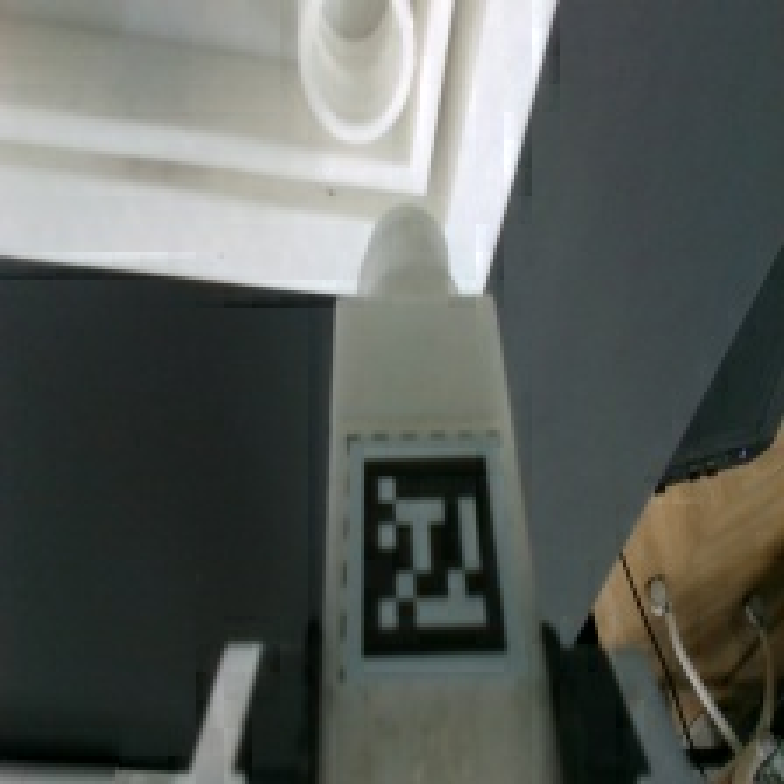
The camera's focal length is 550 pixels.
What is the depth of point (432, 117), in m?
0.171
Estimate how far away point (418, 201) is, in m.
0.188
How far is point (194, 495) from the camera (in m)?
0.281
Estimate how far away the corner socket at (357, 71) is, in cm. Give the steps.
Real size ≈ 3.2 cm
Opposite edges: (299, 71), (411, 71)
Size in the image = 411 - 299 = 112 px
Depth = focal length · real size / size in the image = 550 · 3.2 / 112 = 15.7 cm
